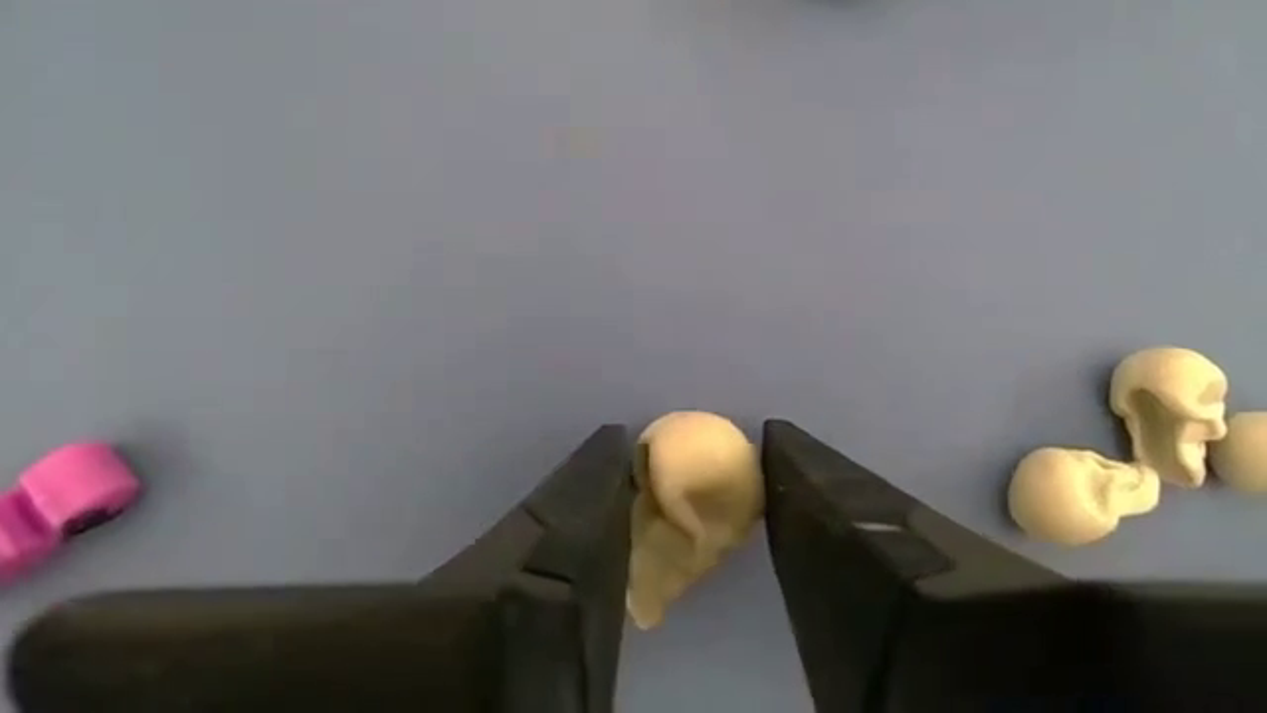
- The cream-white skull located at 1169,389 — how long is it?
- Roughly 2.4 centimeters.
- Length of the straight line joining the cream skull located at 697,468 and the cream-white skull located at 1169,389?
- Roughly 8.4 centimeters.
